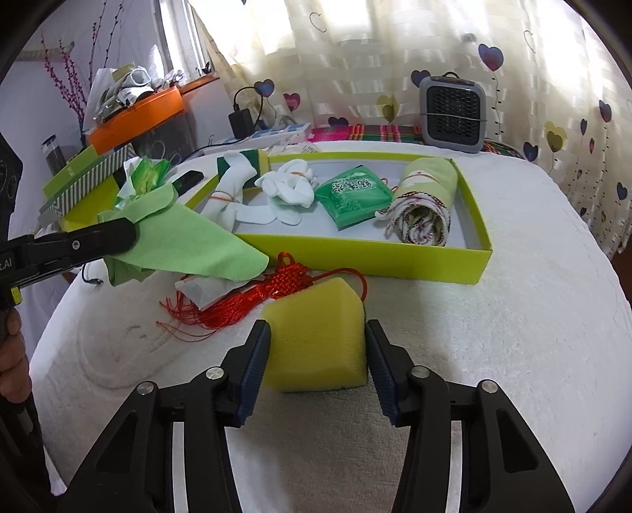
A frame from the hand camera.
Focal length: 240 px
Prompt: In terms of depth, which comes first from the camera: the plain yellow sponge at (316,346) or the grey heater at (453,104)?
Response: the plain yellow sponge

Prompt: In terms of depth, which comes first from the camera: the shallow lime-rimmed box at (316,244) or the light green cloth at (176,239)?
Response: the light green cloth

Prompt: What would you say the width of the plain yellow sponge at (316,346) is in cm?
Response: 4.3 centimeters

